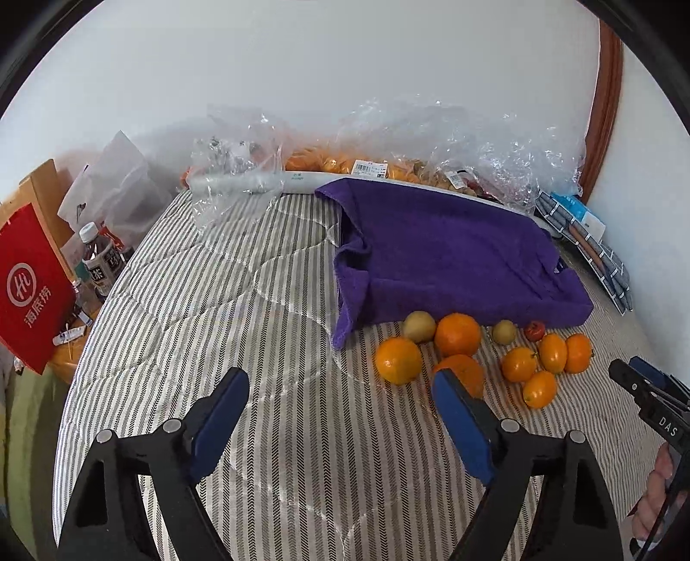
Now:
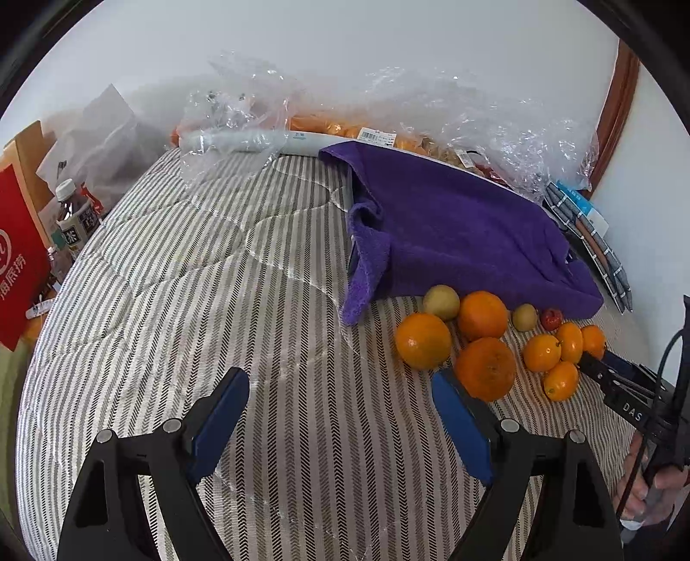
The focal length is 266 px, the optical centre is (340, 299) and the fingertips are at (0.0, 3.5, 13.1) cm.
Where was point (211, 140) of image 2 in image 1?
[217, 188]
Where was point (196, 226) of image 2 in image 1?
[211, 269]
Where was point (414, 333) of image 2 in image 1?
[389, 355]
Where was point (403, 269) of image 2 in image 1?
[382, 300]
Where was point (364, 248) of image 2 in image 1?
[345, 287]
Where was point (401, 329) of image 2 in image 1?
[379, 351]
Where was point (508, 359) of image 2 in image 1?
[476, 373]
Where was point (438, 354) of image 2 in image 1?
[410, 372]
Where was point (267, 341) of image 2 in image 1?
[272, 364]
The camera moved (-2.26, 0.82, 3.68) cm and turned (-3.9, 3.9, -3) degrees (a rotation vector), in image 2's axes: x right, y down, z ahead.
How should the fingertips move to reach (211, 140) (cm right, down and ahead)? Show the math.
In image 1: (217, 188)
Lens distortion: too large to triangulate
Depth ≈ 21.9 cm
Right of the camera ≈ -13.7 cm
Down from the camera ≈ -16.7 cm
From the fingertips = (right, down, depth) − fingertips = (-13.7, -16.7, 21.9) − (0.0, 3.5, 13.1) = (-13.7, -20.2, 8.8) cm
Between the fingers? no
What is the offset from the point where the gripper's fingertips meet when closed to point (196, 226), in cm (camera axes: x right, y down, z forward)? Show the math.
In image 1: (211, 269)
Lens distortion: too large to triangulate
Depth ≈ 20.1 cm
Right of the camera ≈ -12.7 cm
Down from the camera ≈ -6.3 cm
From the fingertips = (right, down, depth) − fingertips = (-12.7, -6.3, 20.1) − (0.0, 3.5, 13.1) = (-12.7, -9.8, 7.0) cm
Between the fingers? no
